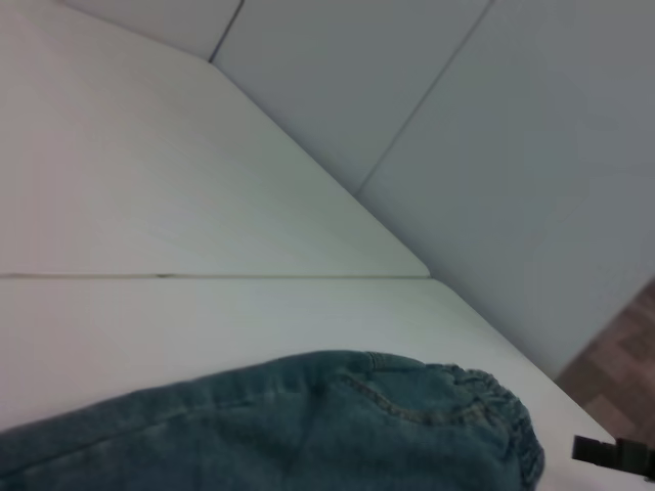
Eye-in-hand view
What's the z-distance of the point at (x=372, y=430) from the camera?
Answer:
It's 38.2 cm away.
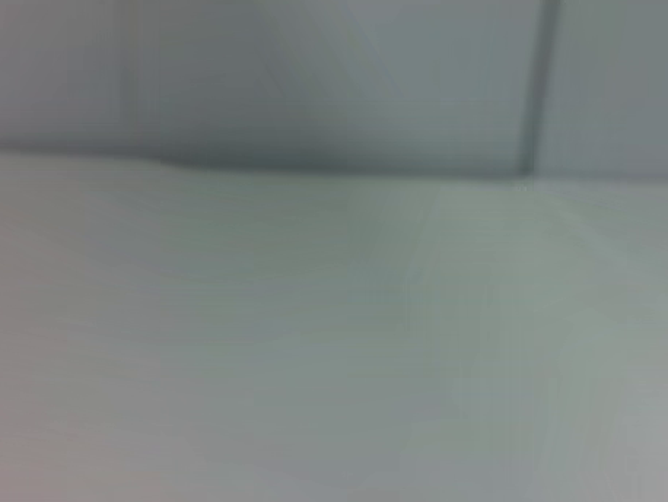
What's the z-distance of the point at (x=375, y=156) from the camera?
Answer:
It's 86.6 cm away.
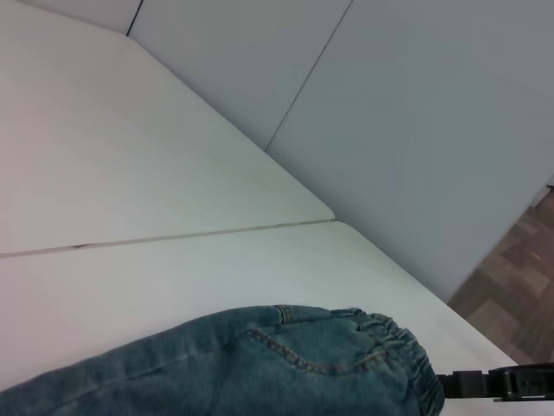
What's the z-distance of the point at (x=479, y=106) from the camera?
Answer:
It's 72.4 cm away.
